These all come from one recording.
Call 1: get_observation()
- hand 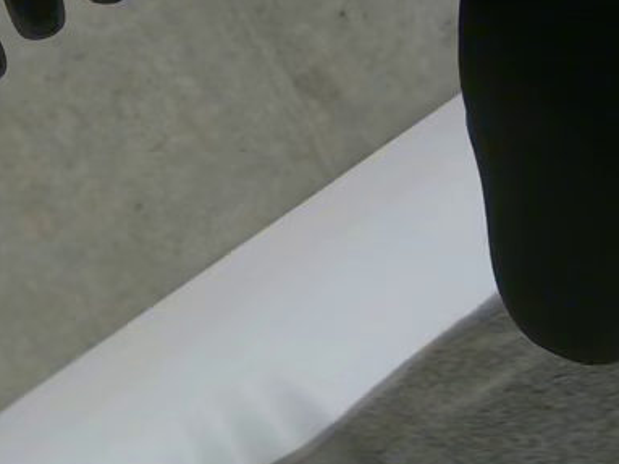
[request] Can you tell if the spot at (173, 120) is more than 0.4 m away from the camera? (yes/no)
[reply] Yes
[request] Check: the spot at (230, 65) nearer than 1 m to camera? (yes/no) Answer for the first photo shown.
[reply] Yes
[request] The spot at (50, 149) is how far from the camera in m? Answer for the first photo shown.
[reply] Around 0.625 m.
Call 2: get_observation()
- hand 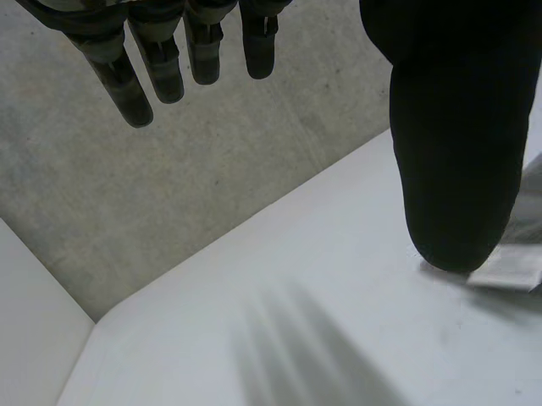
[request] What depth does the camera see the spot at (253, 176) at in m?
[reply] Looks like 0.703 m.
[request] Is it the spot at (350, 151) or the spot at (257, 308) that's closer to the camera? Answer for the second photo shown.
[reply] The spot at (257, 308).
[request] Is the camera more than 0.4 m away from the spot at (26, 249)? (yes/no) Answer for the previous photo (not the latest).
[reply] Yes
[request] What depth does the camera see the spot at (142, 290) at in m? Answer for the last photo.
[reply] The camera is 0.668 m from the spot at (142, 290).
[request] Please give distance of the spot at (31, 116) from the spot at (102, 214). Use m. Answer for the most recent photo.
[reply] Just about 0.208 m.
